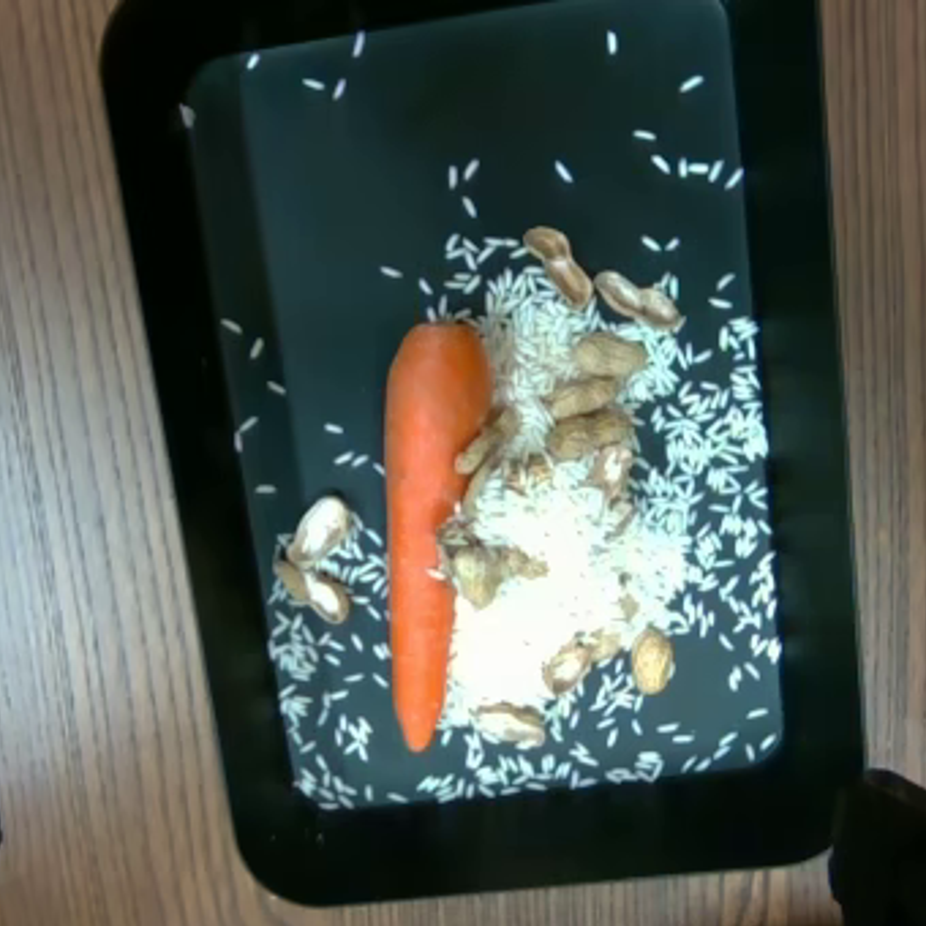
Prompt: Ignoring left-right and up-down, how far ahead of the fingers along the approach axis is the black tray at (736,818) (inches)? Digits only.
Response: 5.6

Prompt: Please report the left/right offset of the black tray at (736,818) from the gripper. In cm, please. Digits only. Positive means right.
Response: 10.5

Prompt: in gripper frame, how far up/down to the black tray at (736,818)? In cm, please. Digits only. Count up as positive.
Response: -15.2

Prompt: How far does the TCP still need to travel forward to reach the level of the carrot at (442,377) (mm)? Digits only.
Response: 172

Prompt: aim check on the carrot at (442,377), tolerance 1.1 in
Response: Yes.

